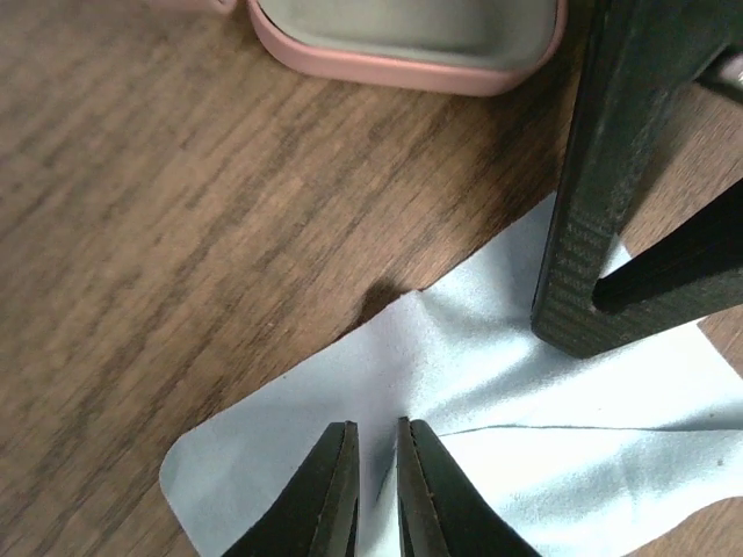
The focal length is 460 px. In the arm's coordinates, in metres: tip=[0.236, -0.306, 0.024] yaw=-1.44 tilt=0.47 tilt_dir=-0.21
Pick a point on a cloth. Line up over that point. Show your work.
Cloth: pixel (594, 453)
Spot straight below the gripper: (370, 429)
Offset right in the picture ≈ 0.060 m
Offset up in the picture ≈ -0.011 m
Picture right, in the arm's axes = (cos(yaw), sin(yaw)) = (cos(-1.44), sin(-1.44)) = (0.130, -0.991)
Picture up, in the arm's axes = (-sin(yaw), cos(yaw)) = (0.991, 0.130)
Move = offset right * picture right + offset up * picture up = 0.060 * (0.130, -0.991) + (-0.011) * (0.991, 0.130) = (-0.003, -0.061) m
Target = tip + move = (0.236, -0.306) + (-0.003, -0.061) = (0.233, -0.367) m
Distance to move = sqrt((-0.003)^2 + (-0.061)^2) = 0.061 m
Lined up before moving (within 0.02 m)? 0.061 >= 0.02, so no
